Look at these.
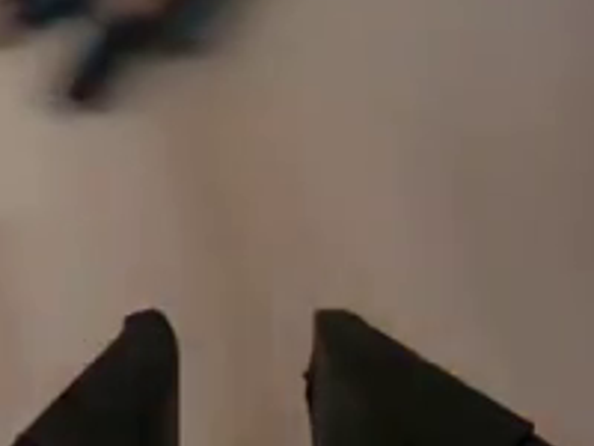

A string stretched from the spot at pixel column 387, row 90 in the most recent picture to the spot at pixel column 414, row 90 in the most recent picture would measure 0.6 cm.
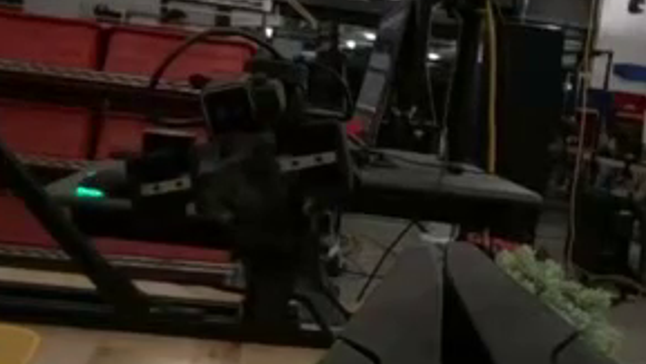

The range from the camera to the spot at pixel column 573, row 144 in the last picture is 459.1 cm.
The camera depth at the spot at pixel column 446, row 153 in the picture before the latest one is 23.2 cm.
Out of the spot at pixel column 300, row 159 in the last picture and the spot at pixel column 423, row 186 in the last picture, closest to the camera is the spot at pixel column 300, row 159 in the last picture.
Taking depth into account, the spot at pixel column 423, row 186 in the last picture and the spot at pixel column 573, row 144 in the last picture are 376.9 cm apart.
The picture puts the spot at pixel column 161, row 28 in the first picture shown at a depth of 24.8 cm.
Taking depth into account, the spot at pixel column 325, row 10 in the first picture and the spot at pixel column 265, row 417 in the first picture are 10.6 cm apart.
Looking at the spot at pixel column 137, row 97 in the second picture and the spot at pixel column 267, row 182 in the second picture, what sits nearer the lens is the spot at pixel column 267, row 182 in the second picture.
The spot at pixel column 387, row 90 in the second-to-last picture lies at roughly 23.5 cm from the camera.
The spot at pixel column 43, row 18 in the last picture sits 241.0 cm from the camera.
